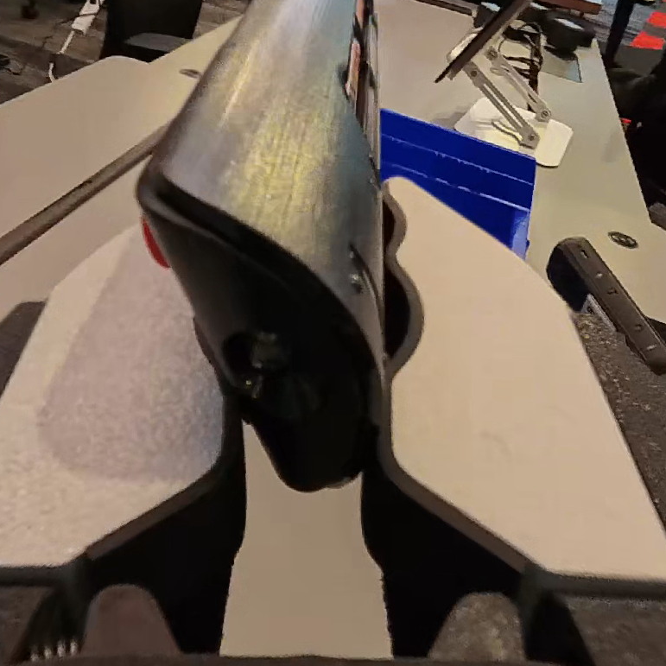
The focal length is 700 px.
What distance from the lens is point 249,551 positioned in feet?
1.291

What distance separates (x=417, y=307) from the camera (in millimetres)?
97

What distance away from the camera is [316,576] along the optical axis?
1.291ft

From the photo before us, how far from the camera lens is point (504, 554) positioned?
69 mm

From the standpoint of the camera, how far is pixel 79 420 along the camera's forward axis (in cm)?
7.8

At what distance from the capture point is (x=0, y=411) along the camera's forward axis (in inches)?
3.09

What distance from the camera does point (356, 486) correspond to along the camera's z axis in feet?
1.462

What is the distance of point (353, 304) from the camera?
0.073 m
